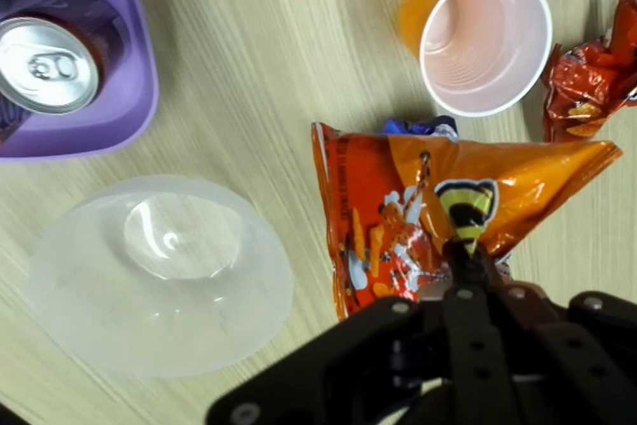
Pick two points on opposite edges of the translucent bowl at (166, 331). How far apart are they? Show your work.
Actual span ~ 19.0 cm
Edges: (120, 182), (193, 375)
Apparent span = sqrt((193 - 120)**2 + (375 - 182)**2) = 206 px
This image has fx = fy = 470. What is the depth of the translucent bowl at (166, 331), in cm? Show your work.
Distance from the camera = focal length * actual span / apparent span = 470 * 19.0 / 206 = 43.3 cm
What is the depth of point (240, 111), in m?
0.41
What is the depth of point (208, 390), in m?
0.58
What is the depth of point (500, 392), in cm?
8.4
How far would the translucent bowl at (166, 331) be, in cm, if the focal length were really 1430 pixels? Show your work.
Distance from the camera = focal length * actual span / apparent span = 1430 * 19.0 / 206 = 131.9 cm
